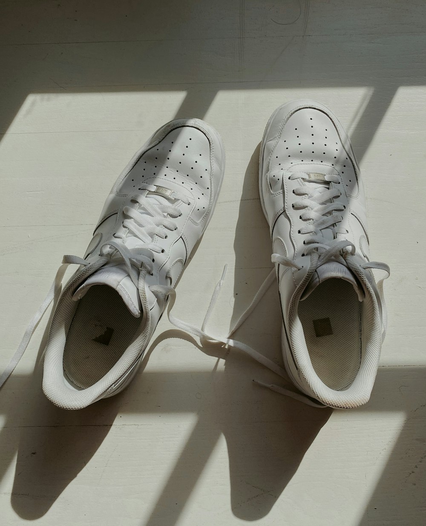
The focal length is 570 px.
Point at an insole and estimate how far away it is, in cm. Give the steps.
Position in the image: (333, 332)
Endpoints: (328, 279), (338, 390)
Apparent size = √((338 - 328)² + (390 - 279)²) = 111 px
Real size ≈ 10.4 cm
Distance = focal length · real size / apparent size = 570 · 10.4 / 111 = 53.4 cm
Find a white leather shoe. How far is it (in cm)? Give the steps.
Position in the image: (320, 256)
Endpoints: (299, 100), (343, 405)
Apparent size = √((343 - 299)² + (405 - 100)²) = 308 px
Real size ≈ 29.4 cm
Distance = focal length · real size / apparent size = 570 · 29.4 / 308 = 54.4 cm
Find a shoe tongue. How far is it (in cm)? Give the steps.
Position in the image: (115, 283)
Endpoints: (88, 277), (139, 297)
Apparent size = √((139 - 88)² + (297 - 277)²) = 55 px
Real size ≈ 4.9 cm
Distance = focal length · real size / apparent size = 570 · 4.9 / 55 = 50.8 cm
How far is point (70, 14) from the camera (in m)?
0.690
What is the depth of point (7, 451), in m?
0.543
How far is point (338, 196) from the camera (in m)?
0.580
